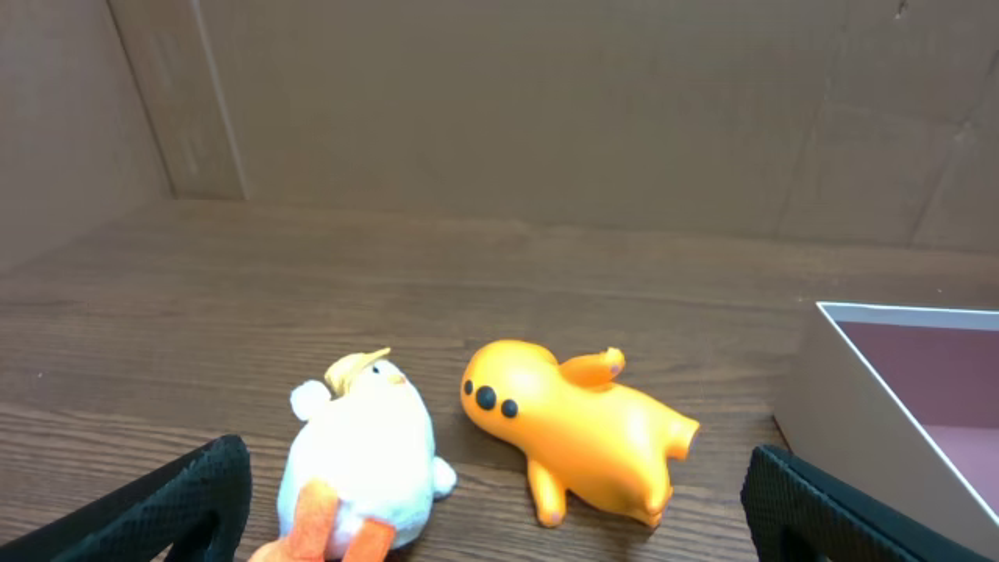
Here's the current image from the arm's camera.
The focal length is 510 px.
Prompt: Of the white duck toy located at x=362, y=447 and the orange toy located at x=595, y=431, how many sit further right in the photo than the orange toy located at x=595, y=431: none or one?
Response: none

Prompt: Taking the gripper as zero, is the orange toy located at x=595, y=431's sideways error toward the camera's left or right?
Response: right

